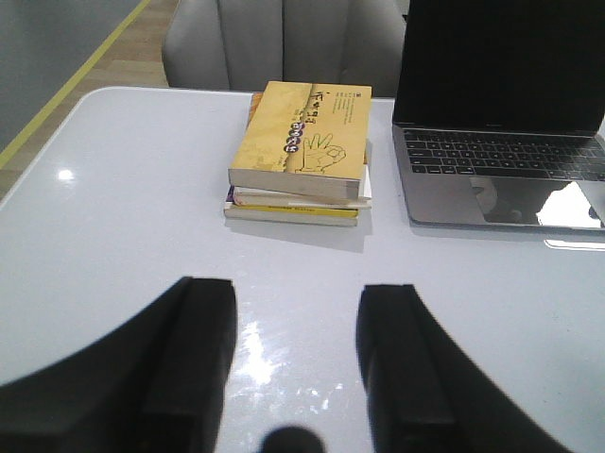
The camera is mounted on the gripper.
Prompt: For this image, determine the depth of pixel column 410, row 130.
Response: 67.2 cm

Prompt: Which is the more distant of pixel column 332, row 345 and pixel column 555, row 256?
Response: Pixel column 555, row 256

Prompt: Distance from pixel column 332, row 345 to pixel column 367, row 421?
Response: 7.0 cm

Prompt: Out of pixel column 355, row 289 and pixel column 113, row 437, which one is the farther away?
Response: Pixel column 355, row 289

